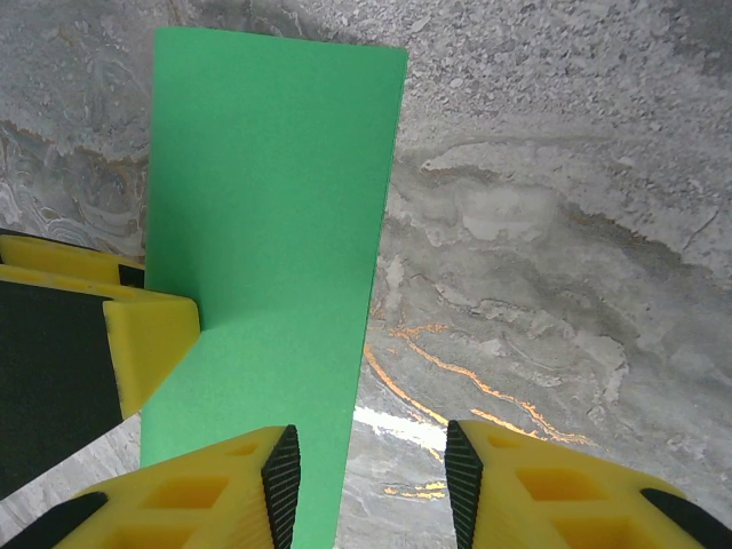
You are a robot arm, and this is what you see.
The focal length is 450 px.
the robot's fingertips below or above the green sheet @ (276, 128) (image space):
Below.
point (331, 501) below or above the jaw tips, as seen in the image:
Below.
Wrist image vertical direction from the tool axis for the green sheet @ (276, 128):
Up.
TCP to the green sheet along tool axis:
7.7 cm.
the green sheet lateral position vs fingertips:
Left 2.9 cm.
